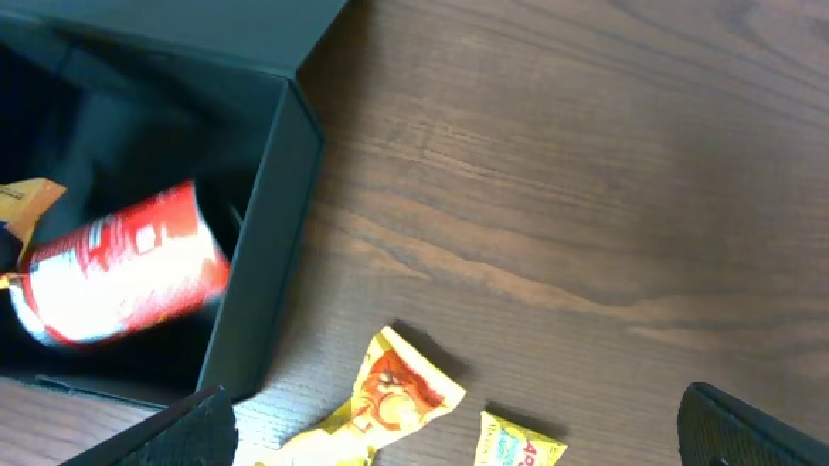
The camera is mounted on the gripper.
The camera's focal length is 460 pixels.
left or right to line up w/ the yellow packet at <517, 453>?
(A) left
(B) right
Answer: B
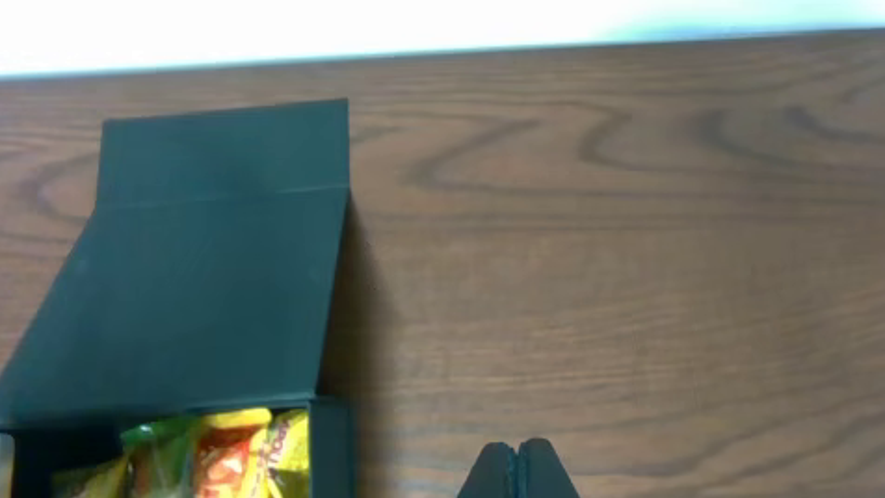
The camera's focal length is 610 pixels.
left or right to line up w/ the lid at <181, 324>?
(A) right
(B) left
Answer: B
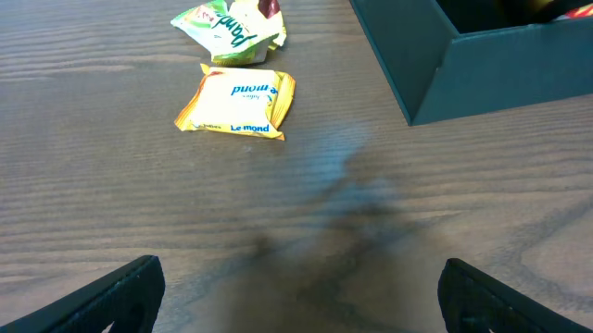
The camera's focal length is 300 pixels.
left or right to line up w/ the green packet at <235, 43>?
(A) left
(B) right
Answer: A
